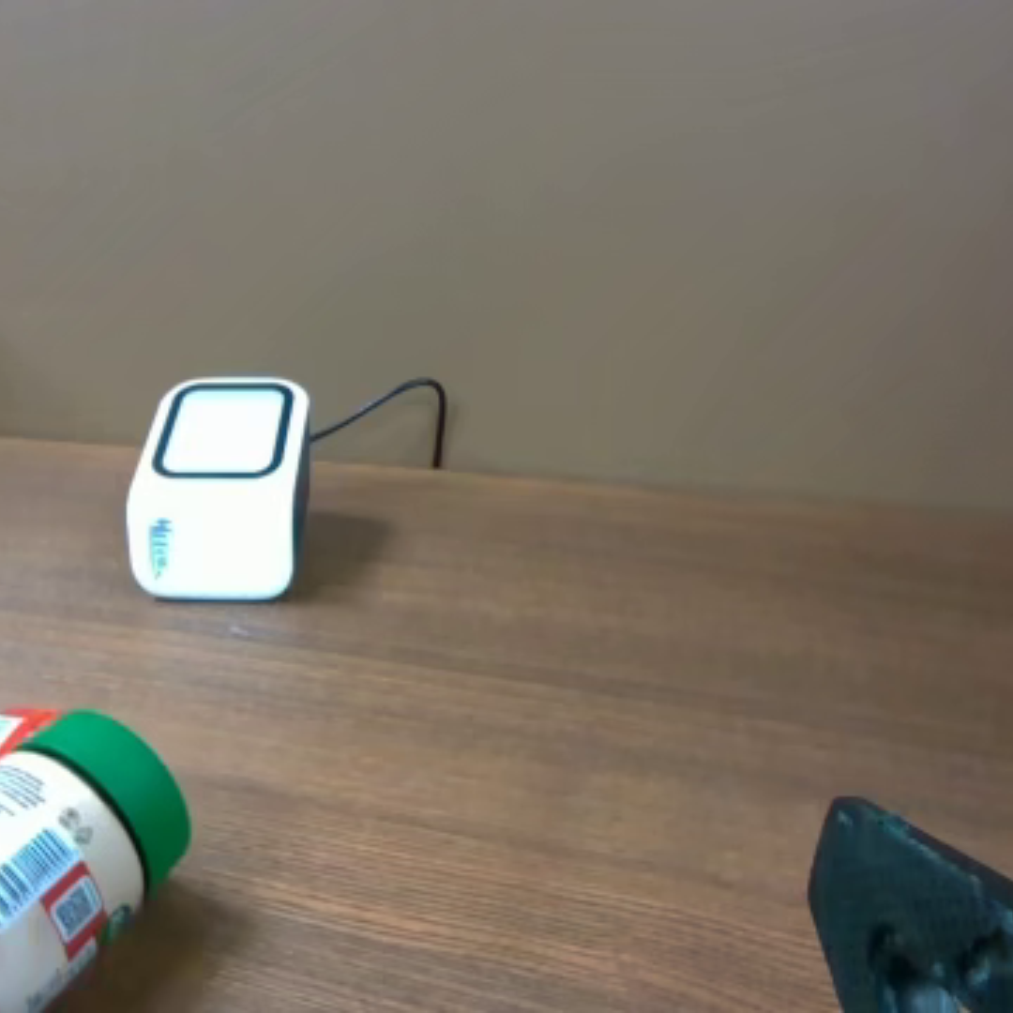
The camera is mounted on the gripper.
Starting at the white scanner in the picture, would you move down or up to reach the jar?
Down.
The white scanner is fixed. To meet it, should the jar go farther from the camera or closer to the camera? Reply with one of those two words.
Farther.
Would the white scanner be too wide for fingers opened to 20 centimetres? (yes/no)
No.
Picture the camera frozen in place: which way must the jar move to reach the horizontal centre of the image?
Right.
